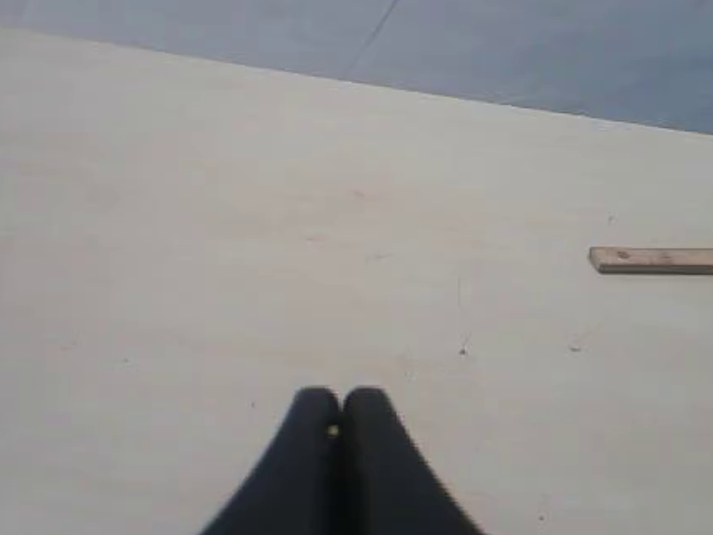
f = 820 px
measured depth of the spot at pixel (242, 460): 0.35 metres
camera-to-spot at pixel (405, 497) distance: 0.09 metres
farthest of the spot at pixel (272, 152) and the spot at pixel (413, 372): The spot at pixel (272, 152)
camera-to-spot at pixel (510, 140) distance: 0.64 metres
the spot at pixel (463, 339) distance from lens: 0.43 metres
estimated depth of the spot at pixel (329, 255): 0.48 metres
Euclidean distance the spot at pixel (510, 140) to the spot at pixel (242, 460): 0.38 metres
